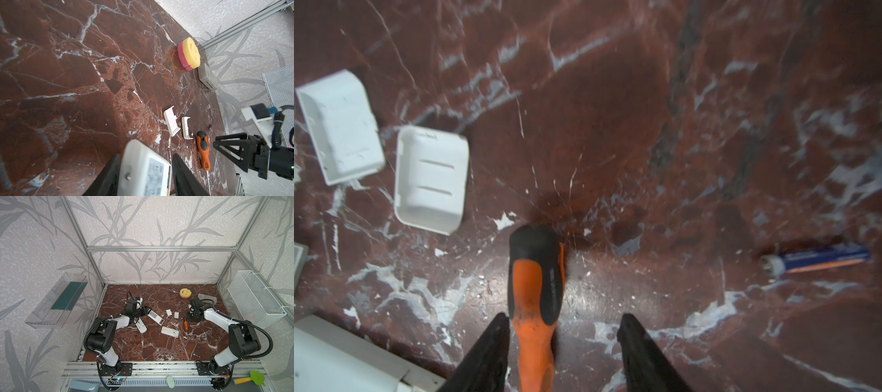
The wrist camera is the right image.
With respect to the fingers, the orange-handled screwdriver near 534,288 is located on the left.
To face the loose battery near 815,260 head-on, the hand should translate 13cm to the right and 1cm up.
